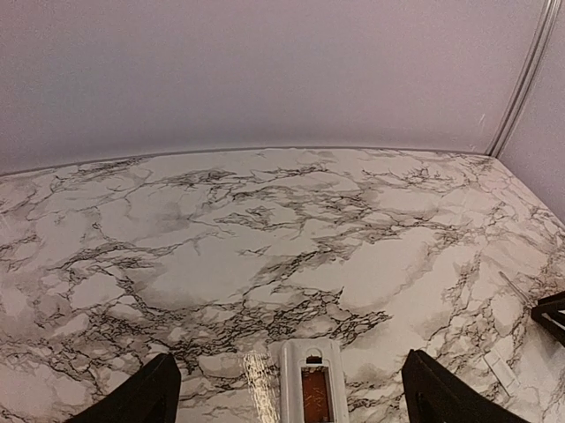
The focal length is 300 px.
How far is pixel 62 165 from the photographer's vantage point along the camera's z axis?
399mm

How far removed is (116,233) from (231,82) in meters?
0.277

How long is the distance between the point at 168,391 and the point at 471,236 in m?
0.436

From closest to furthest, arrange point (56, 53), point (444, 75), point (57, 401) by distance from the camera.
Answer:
point (57, 401)
point (56, 53)
point (444, 75)

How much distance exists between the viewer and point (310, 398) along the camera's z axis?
190mm

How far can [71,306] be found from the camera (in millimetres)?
226

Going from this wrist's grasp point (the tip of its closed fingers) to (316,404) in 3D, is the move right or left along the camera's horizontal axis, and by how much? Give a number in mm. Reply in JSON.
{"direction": "right", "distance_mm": 20}

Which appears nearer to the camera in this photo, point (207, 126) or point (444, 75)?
point (207, 126)

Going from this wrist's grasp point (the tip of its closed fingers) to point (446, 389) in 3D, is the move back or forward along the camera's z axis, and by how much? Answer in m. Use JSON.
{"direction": "back", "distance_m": 0.030}

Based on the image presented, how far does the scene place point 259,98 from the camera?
451 millimetres

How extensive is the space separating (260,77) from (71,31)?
300mm

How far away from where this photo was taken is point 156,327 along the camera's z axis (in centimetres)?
23.1

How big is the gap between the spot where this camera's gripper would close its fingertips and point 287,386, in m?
0.131

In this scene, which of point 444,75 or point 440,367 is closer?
point 440,367

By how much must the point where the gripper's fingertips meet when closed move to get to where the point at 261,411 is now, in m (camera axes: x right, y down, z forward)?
(-0.021, 0.094, 0.100)

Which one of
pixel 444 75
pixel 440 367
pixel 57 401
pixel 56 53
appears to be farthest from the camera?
pixel 444 75

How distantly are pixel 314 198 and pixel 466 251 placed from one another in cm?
22.5

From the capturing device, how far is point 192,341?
229 mm

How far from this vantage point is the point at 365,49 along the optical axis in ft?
1.424

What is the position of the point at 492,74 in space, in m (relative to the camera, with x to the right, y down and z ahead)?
(0.469, -0.330, 0.520)

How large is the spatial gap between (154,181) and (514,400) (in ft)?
1.662

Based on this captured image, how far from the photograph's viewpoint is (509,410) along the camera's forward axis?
194 mm

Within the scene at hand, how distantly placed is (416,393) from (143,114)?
47.8 centimetres

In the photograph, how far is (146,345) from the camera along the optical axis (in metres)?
0.217

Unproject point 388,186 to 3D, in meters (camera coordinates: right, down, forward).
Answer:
(0.157, -0.049, 0.446)

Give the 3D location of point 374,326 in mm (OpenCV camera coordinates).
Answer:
(82, 103, 262)

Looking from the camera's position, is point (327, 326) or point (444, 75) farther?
point (444, 75)
